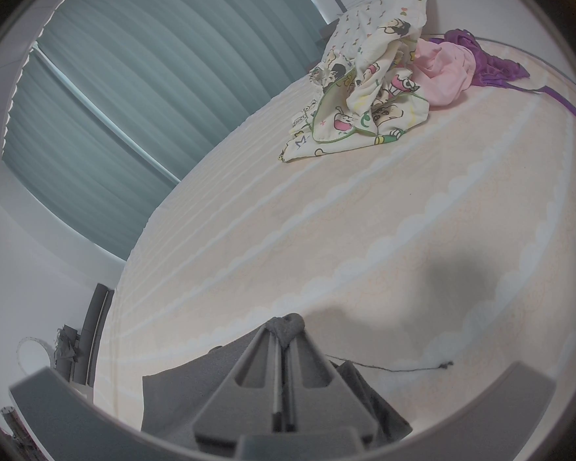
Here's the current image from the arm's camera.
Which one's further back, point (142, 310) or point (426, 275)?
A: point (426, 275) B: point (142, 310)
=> B
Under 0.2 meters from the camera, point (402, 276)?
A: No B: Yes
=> B
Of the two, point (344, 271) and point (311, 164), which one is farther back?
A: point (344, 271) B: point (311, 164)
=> B
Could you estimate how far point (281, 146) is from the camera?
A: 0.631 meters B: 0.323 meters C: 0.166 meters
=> B
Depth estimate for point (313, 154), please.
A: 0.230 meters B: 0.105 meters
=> A
